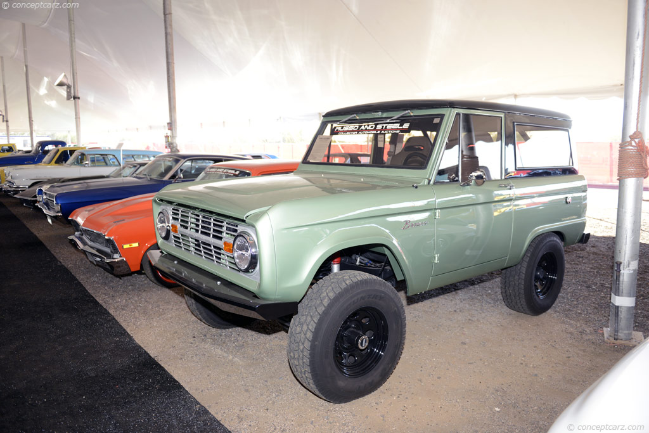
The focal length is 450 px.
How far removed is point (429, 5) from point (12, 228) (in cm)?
1070

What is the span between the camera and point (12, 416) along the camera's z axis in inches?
114

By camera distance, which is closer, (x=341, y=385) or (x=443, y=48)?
(x=341, y=385)

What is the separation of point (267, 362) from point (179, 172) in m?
4.84

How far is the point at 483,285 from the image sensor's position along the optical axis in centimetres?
563

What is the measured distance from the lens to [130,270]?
16.9 ft

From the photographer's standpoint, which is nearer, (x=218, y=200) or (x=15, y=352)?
(x=218, y=200)

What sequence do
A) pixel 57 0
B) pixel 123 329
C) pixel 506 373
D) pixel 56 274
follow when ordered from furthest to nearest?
pixel 57 0, pixel 56 274, pixel 123 329, pixel 506 373

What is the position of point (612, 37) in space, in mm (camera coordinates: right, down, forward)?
(6075, -3769, 9398)

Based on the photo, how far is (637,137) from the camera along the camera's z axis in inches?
147

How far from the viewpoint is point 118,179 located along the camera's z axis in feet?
27.2

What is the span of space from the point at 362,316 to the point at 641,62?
10.4 ft

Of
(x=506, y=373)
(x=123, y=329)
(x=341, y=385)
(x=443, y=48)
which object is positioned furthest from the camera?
(x=443, y=48)

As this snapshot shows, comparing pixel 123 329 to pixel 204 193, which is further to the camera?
pixel 123 329

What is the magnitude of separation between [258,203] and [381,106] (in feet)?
5.77

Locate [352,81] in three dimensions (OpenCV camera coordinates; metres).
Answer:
(0.90, -4.43, 14.62)

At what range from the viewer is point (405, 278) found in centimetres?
329

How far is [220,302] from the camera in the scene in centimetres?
284

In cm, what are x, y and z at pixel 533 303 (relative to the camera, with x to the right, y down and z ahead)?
(206, 86, 441)

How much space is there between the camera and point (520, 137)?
429 centimetres

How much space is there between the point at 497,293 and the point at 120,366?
410 centimetres

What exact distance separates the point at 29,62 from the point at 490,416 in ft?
148

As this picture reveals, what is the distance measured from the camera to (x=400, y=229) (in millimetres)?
3137
